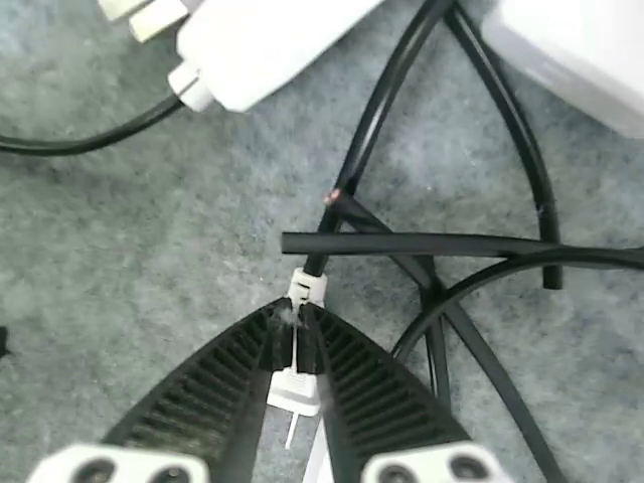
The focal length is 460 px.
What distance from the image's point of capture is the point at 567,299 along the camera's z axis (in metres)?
0.144

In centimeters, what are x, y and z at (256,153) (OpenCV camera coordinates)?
(-1.9, -2.6, 14.1)

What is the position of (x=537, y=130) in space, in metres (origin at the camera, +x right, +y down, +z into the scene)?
(0.063, -0.031, 0.131)

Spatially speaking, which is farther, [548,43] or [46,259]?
[46,259]

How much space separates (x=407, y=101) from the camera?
13.1cm

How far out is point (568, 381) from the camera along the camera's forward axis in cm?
15.0

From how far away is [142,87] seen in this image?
5.31 inches

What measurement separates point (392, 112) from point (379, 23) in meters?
0.024

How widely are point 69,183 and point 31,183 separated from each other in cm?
1.1

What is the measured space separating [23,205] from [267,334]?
86 millimetres

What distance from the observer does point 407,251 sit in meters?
0.112

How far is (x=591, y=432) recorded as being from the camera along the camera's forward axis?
154mm

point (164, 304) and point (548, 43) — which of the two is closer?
point (548, 43)

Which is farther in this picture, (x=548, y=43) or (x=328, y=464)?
(x=328, y=464)

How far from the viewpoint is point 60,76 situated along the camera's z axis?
0.133m

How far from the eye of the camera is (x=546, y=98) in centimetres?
13.0

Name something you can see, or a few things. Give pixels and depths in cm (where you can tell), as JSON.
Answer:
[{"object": "grey desk", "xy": [91, 262], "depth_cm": 14.1}, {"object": "small two-prong plug", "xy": [292, 390], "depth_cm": 12.7}, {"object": "soft cord", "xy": [377, 107]}]

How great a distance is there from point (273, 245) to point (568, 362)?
0.337 feet
